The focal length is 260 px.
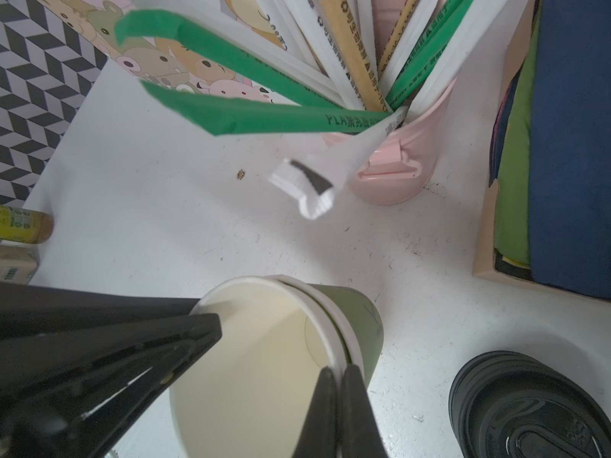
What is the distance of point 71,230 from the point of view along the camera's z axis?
1.241ft

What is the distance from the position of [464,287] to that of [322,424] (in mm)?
193

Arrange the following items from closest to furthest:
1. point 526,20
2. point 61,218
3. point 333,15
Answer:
point 333,15, point 526,20, point 61,218

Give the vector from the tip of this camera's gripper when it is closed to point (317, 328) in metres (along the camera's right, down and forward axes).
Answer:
(-0.004, -0.017, 0.005)

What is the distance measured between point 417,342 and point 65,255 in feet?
1.512

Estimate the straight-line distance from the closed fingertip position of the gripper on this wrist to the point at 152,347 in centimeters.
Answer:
7.4

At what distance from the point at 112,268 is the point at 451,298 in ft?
1.286

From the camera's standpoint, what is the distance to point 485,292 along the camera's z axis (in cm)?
20.3

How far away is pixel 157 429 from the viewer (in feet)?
0.882

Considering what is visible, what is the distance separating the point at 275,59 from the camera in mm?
137

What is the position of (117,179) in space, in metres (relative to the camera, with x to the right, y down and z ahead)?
(-0.261, -0.064, 0.370)

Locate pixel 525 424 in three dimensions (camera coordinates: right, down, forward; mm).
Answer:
(135, 112, 148)

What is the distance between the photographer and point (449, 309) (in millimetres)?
209

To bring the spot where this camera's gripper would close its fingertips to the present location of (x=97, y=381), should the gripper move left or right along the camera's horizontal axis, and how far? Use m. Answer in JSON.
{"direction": "left", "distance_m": 0.087}

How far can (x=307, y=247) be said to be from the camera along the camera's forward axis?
259 mm

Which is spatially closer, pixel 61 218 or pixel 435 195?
pixel 435 195

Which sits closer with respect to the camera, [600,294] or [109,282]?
[600,294]

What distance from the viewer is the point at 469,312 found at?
0.669ft

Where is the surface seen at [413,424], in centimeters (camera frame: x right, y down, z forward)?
(8.8, 14.8, 20.0)

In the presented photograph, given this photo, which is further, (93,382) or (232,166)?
(232,166)

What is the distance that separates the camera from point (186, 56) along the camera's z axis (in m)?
0.215

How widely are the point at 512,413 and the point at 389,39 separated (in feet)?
0.745

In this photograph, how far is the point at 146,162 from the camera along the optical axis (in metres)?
0.358

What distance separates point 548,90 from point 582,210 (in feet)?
0.276

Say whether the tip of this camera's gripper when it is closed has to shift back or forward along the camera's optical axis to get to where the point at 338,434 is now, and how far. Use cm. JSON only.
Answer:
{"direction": "back", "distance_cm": 2.4}

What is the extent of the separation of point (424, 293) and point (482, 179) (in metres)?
0.108

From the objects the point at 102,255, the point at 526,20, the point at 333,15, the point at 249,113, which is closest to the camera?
the point at 249,113
